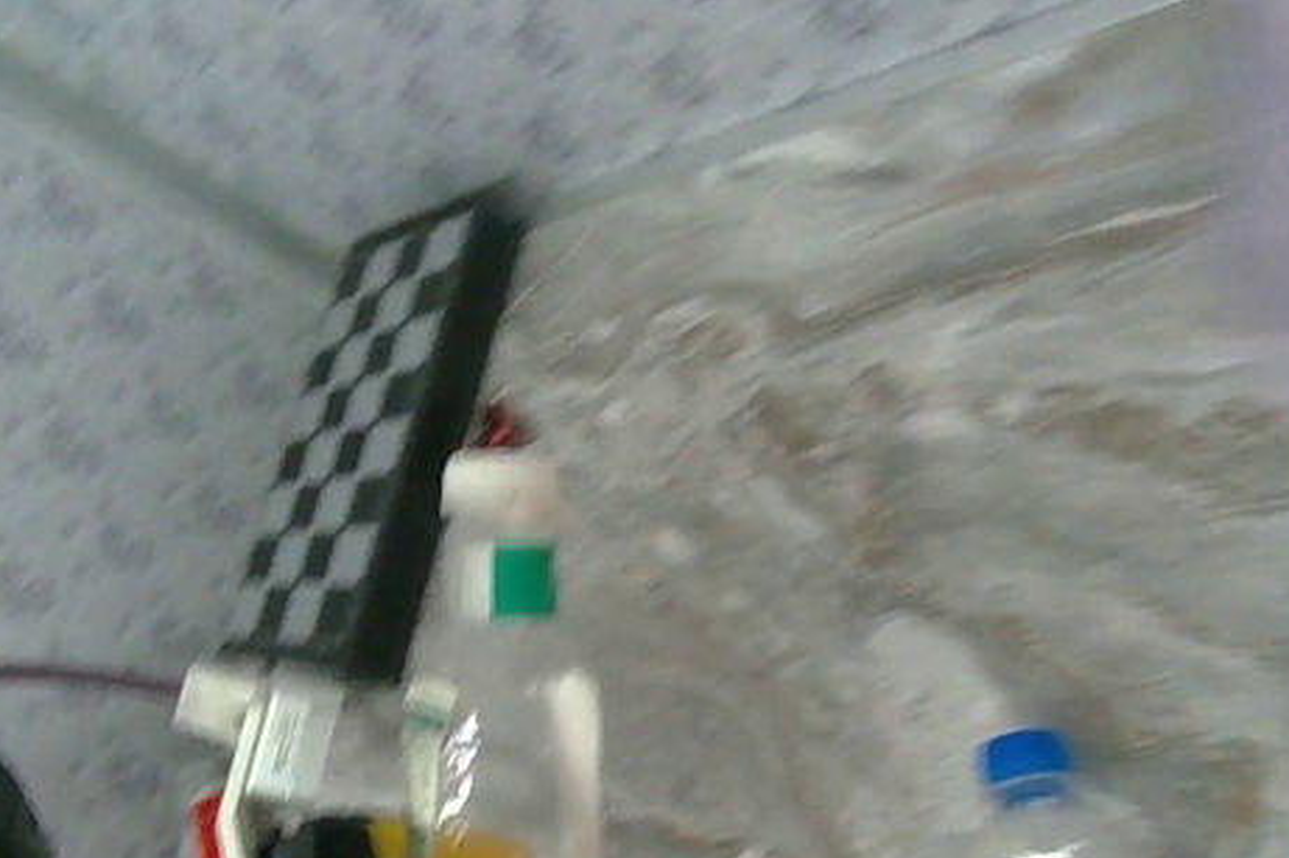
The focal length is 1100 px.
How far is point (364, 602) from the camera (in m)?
0.707
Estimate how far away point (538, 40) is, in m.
0.662
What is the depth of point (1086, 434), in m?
0.447
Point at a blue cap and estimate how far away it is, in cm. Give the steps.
Location: (1035, 758)
Endpoints: (983, 776), (1070, 754)
Size in pixels = sqrt((1070 - 983)^2 + (776 - 754)^2) = 90 px
Real size: about 3.0 cm
Distance from the camera = focal length * real size / size in pixels = 1100 * 3.0 / 90 = 36.7 cm
